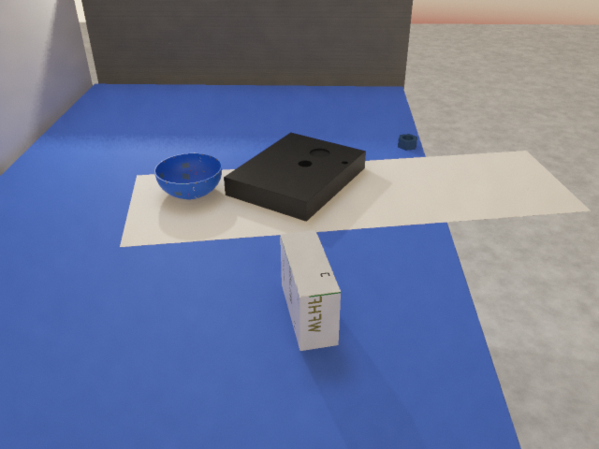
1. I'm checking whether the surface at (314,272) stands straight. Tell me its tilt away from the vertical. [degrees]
90°
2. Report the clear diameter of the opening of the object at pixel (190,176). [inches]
3.9 in
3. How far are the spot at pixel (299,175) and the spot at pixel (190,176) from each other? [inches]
7.3 in
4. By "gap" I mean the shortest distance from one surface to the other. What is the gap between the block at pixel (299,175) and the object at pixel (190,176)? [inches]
0.2 in
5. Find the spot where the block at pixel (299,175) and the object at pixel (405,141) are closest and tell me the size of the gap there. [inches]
4.2 in
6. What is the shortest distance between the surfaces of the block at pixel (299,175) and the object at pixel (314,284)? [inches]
5.4 in
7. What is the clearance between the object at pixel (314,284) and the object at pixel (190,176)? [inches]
8.9 in
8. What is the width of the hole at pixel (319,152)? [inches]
1.3 in
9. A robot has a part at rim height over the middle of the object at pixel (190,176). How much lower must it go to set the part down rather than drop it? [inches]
1.6 in
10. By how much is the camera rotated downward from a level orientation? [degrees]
33°
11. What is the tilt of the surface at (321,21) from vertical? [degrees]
0°
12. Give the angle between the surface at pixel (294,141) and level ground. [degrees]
0°
